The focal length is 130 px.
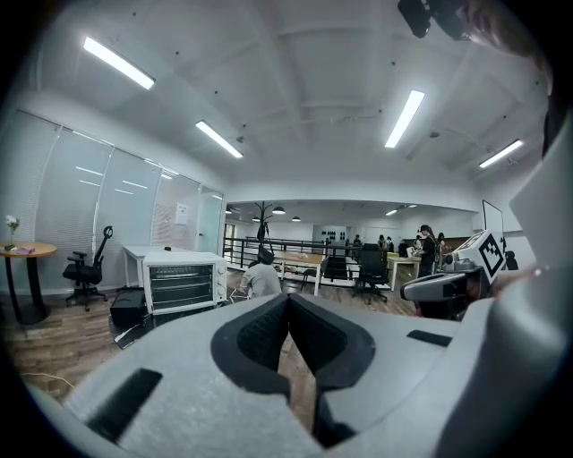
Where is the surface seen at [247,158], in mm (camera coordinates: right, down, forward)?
(-1196, -2176, 3859)

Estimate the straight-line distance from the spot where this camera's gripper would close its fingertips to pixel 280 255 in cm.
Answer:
257.7

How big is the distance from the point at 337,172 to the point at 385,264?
247.5cm

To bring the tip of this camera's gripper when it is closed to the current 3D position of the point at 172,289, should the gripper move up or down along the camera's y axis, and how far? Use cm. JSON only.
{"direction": "down", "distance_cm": 25.9}

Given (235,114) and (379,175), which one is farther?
(379,175)

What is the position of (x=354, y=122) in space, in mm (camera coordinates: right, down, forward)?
(1533, -2376, 2388)

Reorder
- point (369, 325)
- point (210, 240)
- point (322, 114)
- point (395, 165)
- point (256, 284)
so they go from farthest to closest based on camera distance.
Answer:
point (210, 240) > point (395, 165) > point (322, 114) > point (256, 284) > point (369, 325)

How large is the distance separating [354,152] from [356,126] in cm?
76.6

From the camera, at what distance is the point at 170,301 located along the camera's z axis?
516mm

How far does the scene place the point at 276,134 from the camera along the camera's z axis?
10.108 feet

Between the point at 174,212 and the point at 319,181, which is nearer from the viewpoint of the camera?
the point at 174,212

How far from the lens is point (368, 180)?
2920 millimetres

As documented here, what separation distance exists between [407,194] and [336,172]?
6.158ft

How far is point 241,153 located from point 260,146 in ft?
3.79

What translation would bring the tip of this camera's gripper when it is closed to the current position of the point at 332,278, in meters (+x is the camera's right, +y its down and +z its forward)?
(1.163, 1.214, 3.060)

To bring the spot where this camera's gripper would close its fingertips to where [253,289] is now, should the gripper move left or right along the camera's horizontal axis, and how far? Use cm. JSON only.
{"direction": "left", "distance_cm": 39.8}

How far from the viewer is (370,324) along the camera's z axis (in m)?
0.05

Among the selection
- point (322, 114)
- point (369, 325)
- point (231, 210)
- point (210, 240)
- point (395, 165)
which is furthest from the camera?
point (231, 210)

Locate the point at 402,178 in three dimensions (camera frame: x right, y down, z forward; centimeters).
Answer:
(289.7, -124.3, 262.8)

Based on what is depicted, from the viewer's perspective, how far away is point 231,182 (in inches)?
164.54

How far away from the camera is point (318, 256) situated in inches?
107.16

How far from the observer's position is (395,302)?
1889mm

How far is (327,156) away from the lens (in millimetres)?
3340

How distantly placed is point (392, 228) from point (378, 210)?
37.47 inches

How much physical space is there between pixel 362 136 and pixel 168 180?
461.8cm

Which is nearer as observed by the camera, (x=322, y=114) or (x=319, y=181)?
(x=322, y=114)

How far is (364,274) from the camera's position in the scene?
250.9cm
